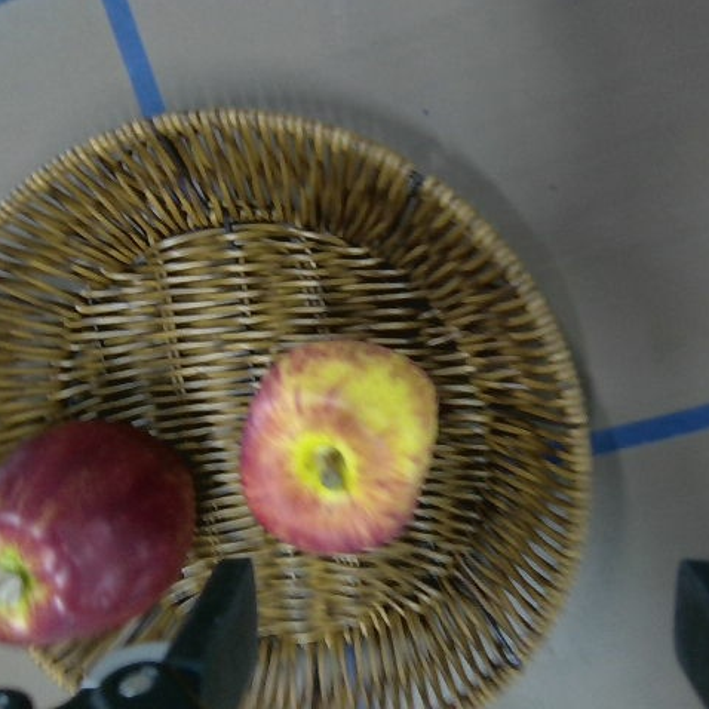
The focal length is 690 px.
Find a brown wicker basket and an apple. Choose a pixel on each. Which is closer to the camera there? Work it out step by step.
Brown wicker basket: at (134, 287), depth ≈ 27.3 cm
Apple: at (338, 438), depth ≈ 21.3 cm
Comparison: 21.3 < 27.3
Closer: apple
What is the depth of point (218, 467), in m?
0.283
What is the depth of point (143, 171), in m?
0.243
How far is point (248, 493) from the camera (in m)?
0.227
